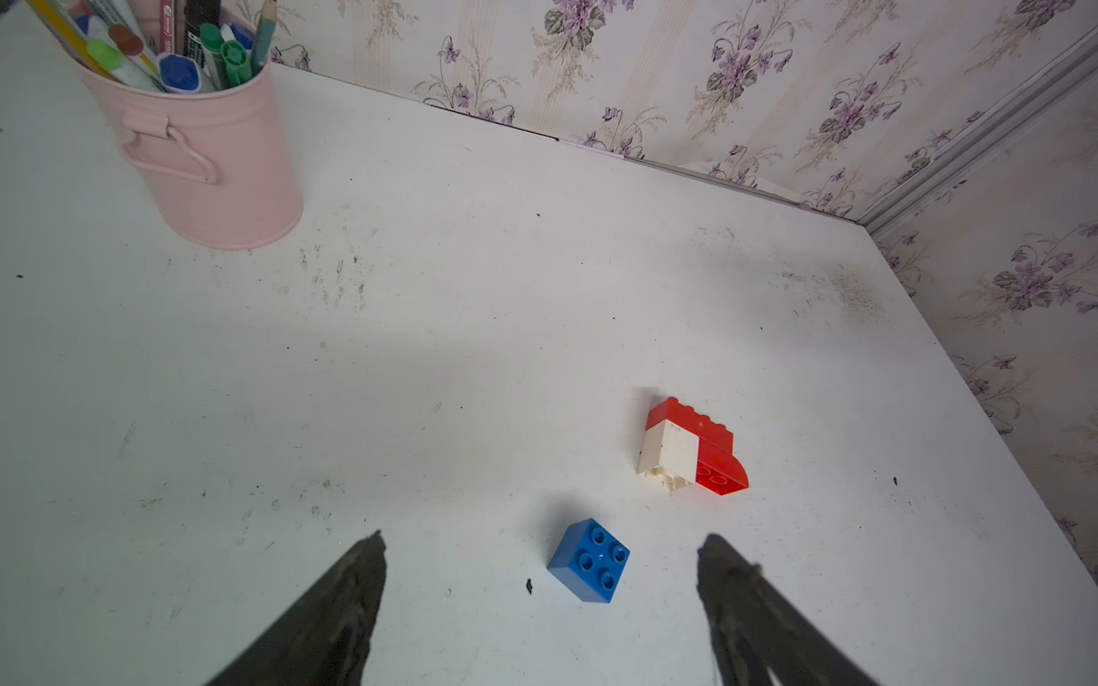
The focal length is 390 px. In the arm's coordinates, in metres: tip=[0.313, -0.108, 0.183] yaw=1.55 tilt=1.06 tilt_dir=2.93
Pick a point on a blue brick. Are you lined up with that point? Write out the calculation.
Blue brick: at (589, 561)
Spot straight below the gripper: (450, 581)
Error right in the picture ~ 0.077 m
Error up in the picture ~ 0.010 m
Picture right, in the arm's axes = (cos(yaw), sin(yaw)) = (cos(1.55), sin(1.55)) = (0.021, 1.000)
Picture up, in the arm's axes = (-sin(yaw), cos(yaw)) = (-1.000, 0.021)
Move = error right * picture right + error up * picture up = 0.077 * (0.021, 1.000) + 0.010 * (-1.000, 0.021) = (-0.008, 0.077) m
Target = tip + move = (0.313, -0.108) + (-0.008, 0.077) = (0.305, -0.031) m
Length of the move = sqrt((-0.008)**2 + 0.077**2) = 0.077 m
Lined up (within 0.02 m)? 0.077 >= 0.02, so no
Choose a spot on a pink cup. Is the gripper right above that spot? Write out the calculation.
Pink cup: at (203, 146)
Spot straight below the gripper: (450, 581)
Error right in the picture ~ -0.181 m
Error up in the picture ~ 0.203 m
Picture right, in the arm's axes = (cos(yaw), sin(yaw)) = (cos(1.55), sin(1.55)) = (0.021, 1.000)
Picture up, in the arm's axes = (-sin(yaw), cos(yaw)) = (-1.000, 0.021)
Move = error right * picture right + error up * picture up = -0.181 * (0.021, 1.000) + 0.203 * (-1.000, 0.021) = (-0.207, -0.177) m
Target = tip + move = (0.313, -0.108) + (-0.207, -0.177) = (0.106, -0.285) m
Length of the move = sqrt((-0.207)**2 + (-0.177)**2) = 0.272 m
Lined up (within 0.02 m)? 0.272 >= 0.02, so no
